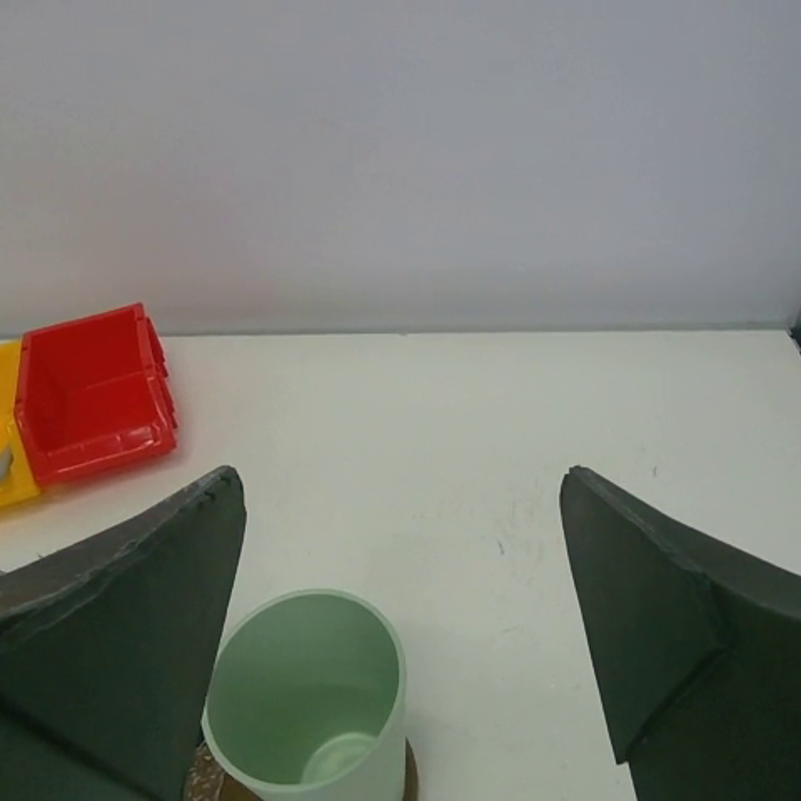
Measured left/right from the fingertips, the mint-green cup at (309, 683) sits 5.1 cm to the left.
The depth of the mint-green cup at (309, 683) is 33.5 cm.
